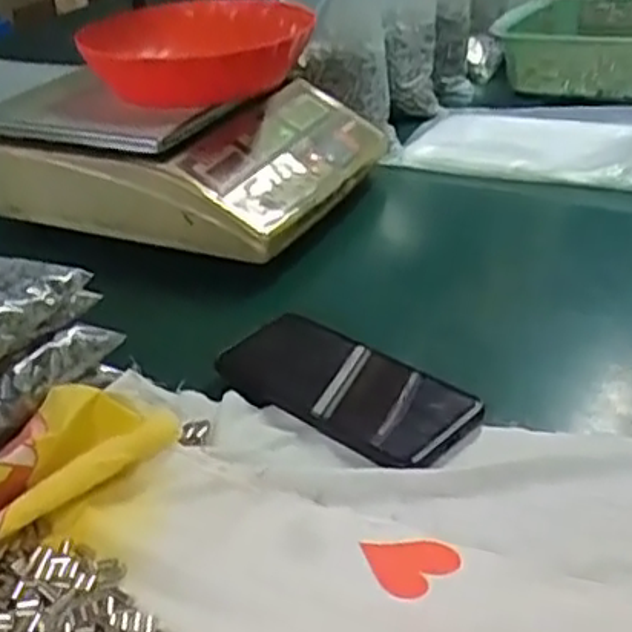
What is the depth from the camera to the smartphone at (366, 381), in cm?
54.9
